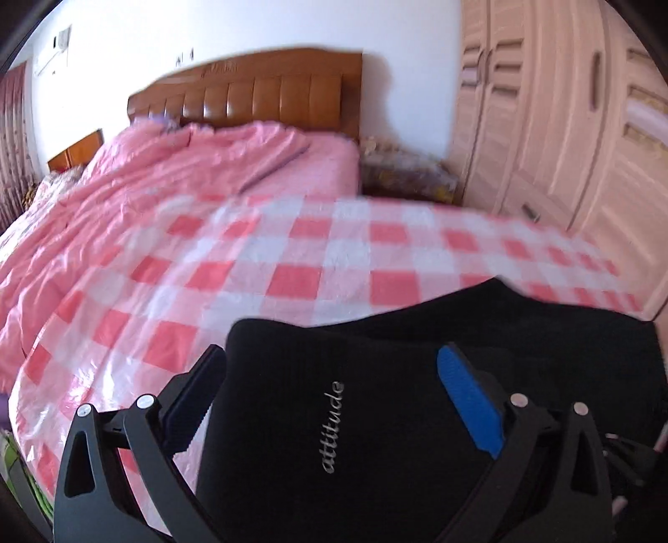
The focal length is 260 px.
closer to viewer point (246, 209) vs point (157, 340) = Point (157, 340)
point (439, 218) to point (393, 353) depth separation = 0.213 m
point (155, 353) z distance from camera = 0.204 m
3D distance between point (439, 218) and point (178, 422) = 0.425 m
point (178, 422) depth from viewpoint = 0.061 m
